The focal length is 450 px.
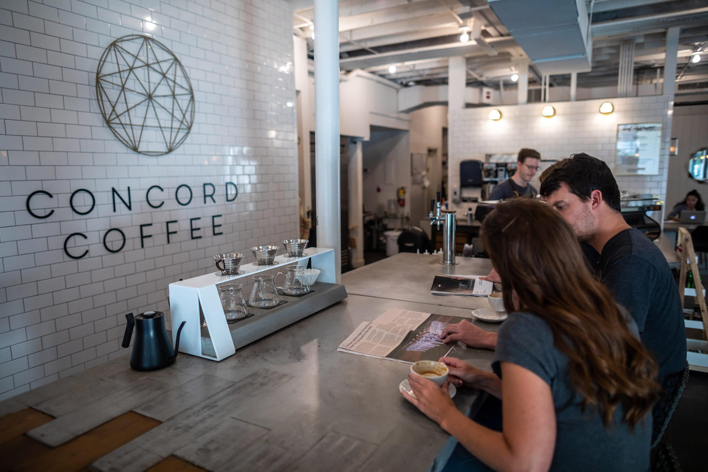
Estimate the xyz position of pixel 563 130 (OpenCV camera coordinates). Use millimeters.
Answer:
(3407, -1719, 7320)

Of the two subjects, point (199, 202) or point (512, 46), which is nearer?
point (199, 202)

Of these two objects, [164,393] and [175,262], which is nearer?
[164,393]

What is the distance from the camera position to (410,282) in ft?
10.4

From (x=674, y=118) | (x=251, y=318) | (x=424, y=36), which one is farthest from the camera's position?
(x=674, y=118)

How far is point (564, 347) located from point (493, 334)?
0.84m

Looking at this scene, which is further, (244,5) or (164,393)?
(244,5)

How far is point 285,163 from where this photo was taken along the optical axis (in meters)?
4.84

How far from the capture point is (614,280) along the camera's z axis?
168 centimetres

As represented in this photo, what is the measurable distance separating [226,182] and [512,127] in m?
5.46

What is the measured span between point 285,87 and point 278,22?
0.63 meters

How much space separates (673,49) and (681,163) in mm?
4795

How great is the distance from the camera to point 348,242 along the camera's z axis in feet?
26.9

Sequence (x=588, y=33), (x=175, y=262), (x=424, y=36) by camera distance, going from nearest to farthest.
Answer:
(x=175, y=262) < (x=588, y=33) < (x=424, y=36)

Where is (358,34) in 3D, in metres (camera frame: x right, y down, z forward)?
(0.06, -2.91, 6.47)

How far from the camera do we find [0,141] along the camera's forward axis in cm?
255

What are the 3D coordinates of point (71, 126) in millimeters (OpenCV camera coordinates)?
(-1821, -703, 2896)

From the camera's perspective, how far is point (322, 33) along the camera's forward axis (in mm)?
3186

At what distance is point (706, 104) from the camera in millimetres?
10023

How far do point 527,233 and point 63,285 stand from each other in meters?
2.89

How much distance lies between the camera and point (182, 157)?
367 cm

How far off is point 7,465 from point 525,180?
207 inches

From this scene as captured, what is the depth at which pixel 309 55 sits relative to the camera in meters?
7.25
